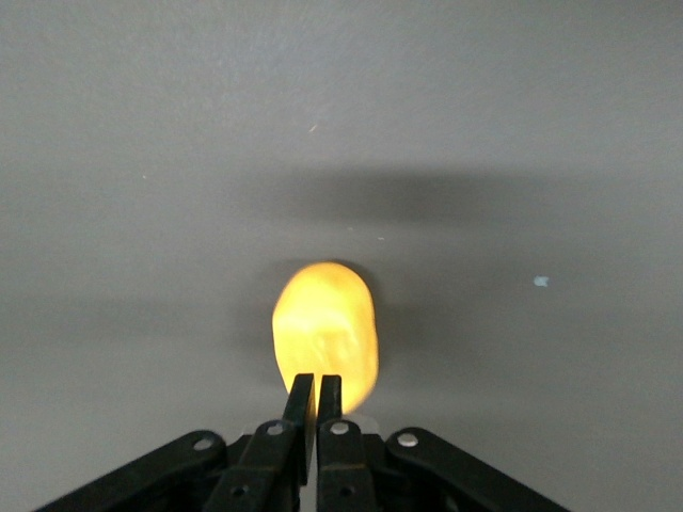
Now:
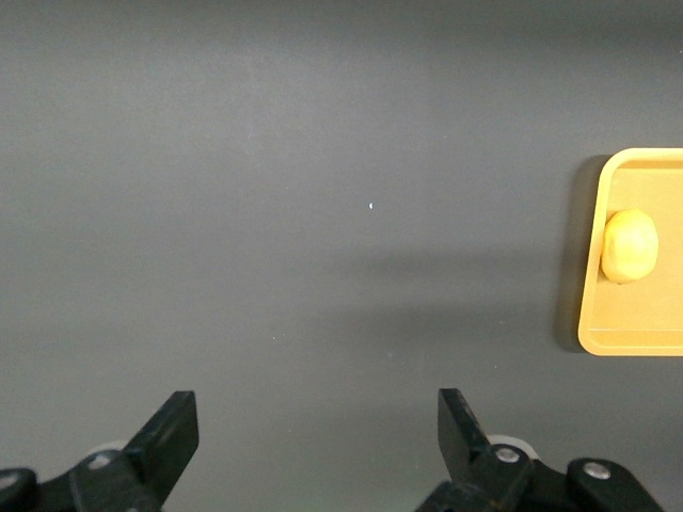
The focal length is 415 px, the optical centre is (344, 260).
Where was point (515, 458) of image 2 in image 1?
on the gripper
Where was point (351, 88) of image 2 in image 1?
[550, 31]
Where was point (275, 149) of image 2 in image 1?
[364, 160]
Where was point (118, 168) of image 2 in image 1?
[30, 178]
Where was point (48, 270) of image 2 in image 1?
out of view
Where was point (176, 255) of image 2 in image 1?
[153, 348]
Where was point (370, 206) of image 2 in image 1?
[537, 281]
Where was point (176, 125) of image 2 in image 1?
[151, 94]
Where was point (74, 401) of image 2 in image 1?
out of view
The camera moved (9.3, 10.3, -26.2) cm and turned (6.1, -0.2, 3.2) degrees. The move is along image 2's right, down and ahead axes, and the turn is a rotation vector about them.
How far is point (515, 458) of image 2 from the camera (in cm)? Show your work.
In image 1: it moves with the camera, so can't triangulate
Estimated depth ≈ 10.3 cm
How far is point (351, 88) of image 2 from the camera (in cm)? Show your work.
In image 1: (550, 31)
Lens distortion: small
With the camera's turn undone = (550, 31) rotated by (-6.1, 0.2, -3.2) degrees = (530, 75)
Disparity in x = 530 − 351 = 179 px
Pixels from centre = 530 − 344 = 186 px
Depth = (focal length × move right − pixels from centre × move ahead) ÷ disparity = (415 × 9.3 − 186 × (-26.2)) ÷ 179 = (3859.5 − (-4873.2)) ÷ 179 = 8732.7 ÷ 179 = 48.8 cm
